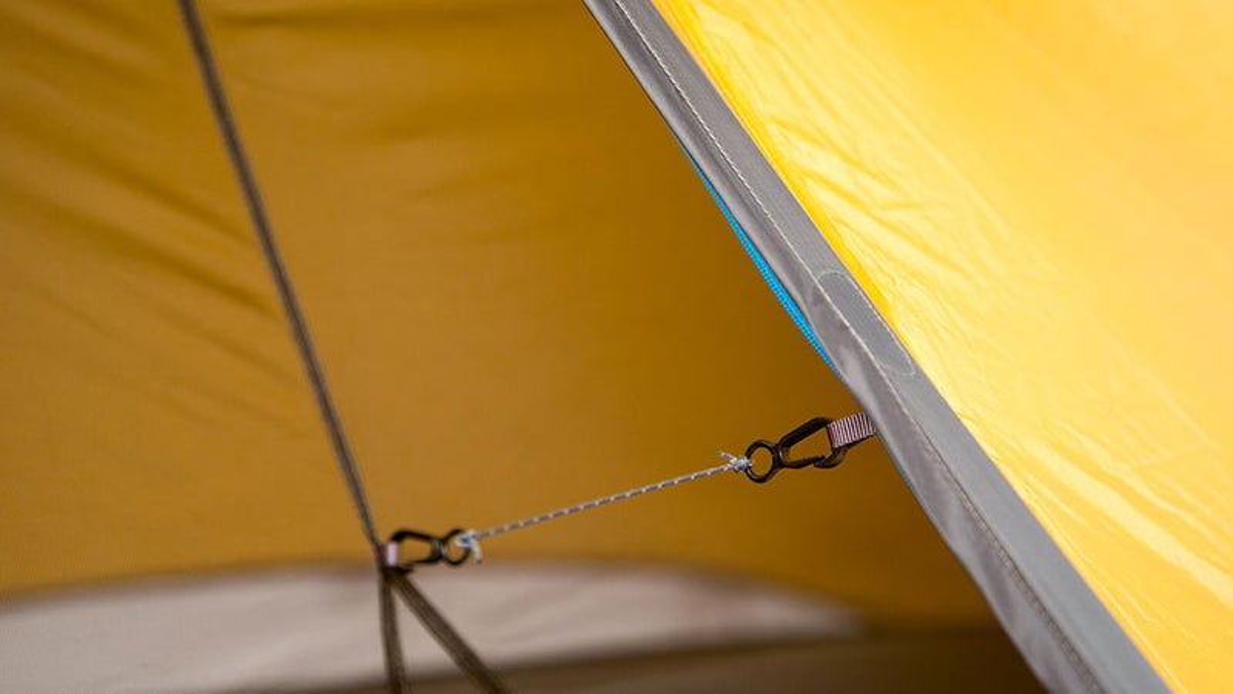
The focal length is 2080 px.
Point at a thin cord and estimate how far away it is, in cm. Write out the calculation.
Position in the image: (477, 537)
Endpoints: (455, 543), (748, 460)
Size in pixels = √((748 − 455)² + (543 − 460)²) = 305 px
Physical size ≈ 12.0 cm
Distance = focal length × physical size / size in pixels = 2080 × 12.0 / 305 = 81.8 cm
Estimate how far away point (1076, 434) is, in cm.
56.7
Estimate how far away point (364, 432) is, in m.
0.91
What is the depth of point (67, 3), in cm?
81.7
